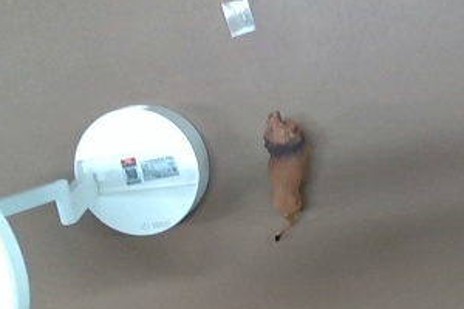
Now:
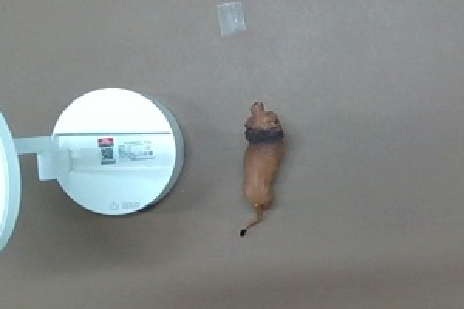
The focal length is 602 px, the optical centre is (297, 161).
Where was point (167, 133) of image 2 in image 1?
[187, 150]
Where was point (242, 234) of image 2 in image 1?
[277, 239]
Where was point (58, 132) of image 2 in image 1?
[79, 159]
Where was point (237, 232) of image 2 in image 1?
[272, 237]
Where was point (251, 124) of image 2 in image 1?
[269, 138]
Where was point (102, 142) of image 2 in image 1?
[125, 163]
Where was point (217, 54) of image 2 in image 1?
[229, 57]
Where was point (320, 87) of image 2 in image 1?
[342, 80]
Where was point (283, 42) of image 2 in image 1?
[297, 36]
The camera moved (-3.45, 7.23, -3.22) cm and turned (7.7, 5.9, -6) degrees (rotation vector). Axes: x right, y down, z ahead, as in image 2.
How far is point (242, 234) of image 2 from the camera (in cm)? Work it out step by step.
Match in image 1: (277, 239)
Lens distortion: small
Without the rotation = (277, 239) rotated by (-7.7, -5.9, 6) degrees = (200, 318)
Shift in y = 318 - 234 = 84 px
Pixels from centre = 318 - 161 = 157 px
Depth = (focal length * move down - pixels from centre * move ahead) / shift = (602 * 7.23 - 157 * (-3.22)) / 84 = (4352.46 - (-505.54)) / 84 = 4858 / 84 = 57.8 cm
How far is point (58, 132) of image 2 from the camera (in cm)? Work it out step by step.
Match in image 1: (79, 159)
Lens distortion: small
Without the rotation = (79, 159) rotated by (-7.7, -5.9, 6) degrees = (1, 215)
Shift in y = 215 - 132 = 83 px
Pixels from centre = 215 - 161 = 54 px
Depth = (focal length * move down - pixels from centre * move ahead) / shift = (602 * 7.23 - 54 * (-3.22)) / 83 = (4352.46 - (-173.88)) / 83 = 4526.34 / 83 = 54.5 cm
